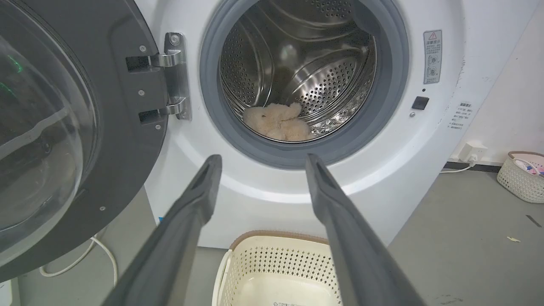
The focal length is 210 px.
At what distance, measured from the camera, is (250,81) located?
0.69m

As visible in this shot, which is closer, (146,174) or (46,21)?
(46,21)

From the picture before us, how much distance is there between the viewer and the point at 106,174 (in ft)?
0.98

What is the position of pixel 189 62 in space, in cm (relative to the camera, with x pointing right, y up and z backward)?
(-12.8, 13.8, -33.3)

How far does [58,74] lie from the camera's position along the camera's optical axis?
0.700 ft

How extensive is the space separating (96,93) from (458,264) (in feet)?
3.25

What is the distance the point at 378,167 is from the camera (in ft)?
1.38

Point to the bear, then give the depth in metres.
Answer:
(279, 122), 0.556 metres

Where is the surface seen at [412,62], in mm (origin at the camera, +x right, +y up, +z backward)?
(227, 136, -319)

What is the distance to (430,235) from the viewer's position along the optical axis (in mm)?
702

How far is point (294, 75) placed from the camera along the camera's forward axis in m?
0.70

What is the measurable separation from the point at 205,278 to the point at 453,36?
27.82 inches

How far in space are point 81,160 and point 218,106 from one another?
20.8 cm

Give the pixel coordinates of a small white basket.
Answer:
(522, 176)

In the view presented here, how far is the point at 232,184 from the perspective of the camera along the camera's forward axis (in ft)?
1.48

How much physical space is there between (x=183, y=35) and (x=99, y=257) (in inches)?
24.28

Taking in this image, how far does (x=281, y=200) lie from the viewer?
462 millimetres

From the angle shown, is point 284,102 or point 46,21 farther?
point 284,102

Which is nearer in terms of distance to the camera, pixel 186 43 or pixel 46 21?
pixel 46 21
